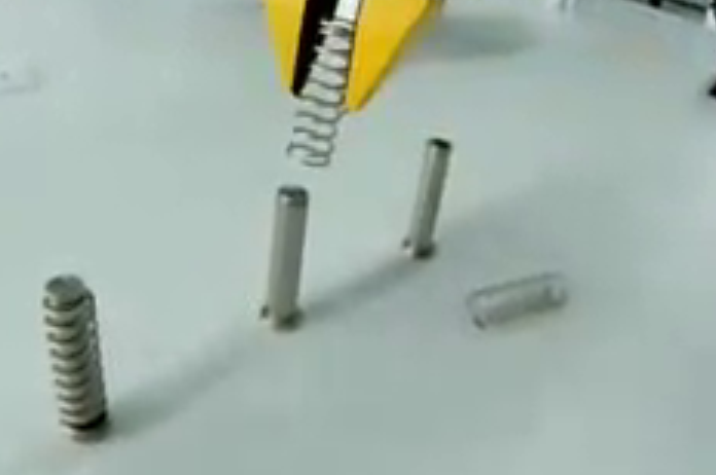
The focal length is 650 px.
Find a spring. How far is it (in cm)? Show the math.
Pixel: (322, 100)
Edge pixels: (307, 165), (343, 19)
Apparent size = √((343 − 307)² + (165 − 19)²) = 150 px
Actual size ≈ 5.2 cm
Distance = focal length × actual size ÷ apparent size = 650 × 5.2 ÷ 150 = 22.5 cm
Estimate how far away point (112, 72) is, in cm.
54.3
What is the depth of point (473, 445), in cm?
21.1
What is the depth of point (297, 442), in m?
0.210
